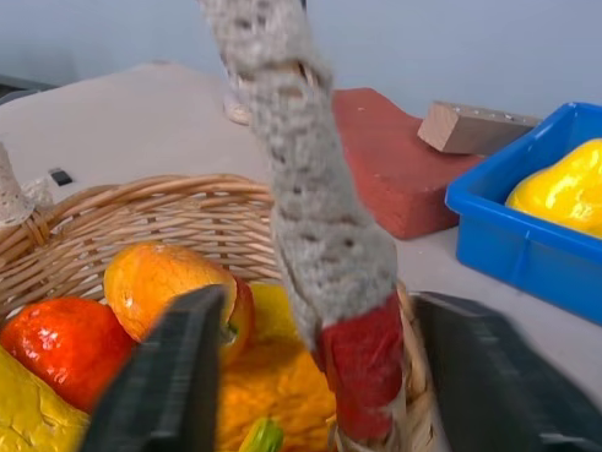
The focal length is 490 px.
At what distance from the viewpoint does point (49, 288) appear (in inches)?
8.92

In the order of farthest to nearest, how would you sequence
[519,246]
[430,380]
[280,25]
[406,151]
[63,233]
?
[406,151], [519,246], [63,233], [430,380], [280,25]

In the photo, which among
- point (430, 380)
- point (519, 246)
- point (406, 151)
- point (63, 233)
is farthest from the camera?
point (406, 151)

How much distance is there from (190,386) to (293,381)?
0.138 metres

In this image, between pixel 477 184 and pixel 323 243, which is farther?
pixel 477 184

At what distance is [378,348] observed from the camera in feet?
0.253

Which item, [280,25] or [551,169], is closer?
[280,25]

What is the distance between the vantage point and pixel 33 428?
157mm

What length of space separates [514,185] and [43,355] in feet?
1.131

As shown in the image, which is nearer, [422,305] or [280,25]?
[280,25]

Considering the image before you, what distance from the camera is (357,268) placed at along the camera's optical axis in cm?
7.4

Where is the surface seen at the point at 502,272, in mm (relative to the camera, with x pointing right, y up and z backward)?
(134, -31, -327)

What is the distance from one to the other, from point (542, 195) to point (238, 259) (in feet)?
0.692

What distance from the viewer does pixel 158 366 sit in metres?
0.067

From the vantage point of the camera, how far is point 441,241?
14.69 inches

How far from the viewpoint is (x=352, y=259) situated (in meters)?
0.074

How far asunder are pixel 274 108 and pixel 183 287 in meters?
0.131

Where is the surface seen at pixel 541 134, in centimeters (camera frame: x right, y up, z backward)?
(19.6, 7.5, -40.7)

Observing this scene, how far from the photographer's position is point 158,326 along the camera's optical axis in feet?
0.253

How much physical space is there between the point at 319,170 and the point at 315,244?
0.011m

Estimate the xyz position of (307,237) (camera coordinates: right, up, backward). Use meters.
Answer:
(0.001, -0.002, -0.073)

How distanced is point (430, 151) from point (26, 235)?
0.327m

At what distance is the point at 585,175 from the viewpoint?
320 mm
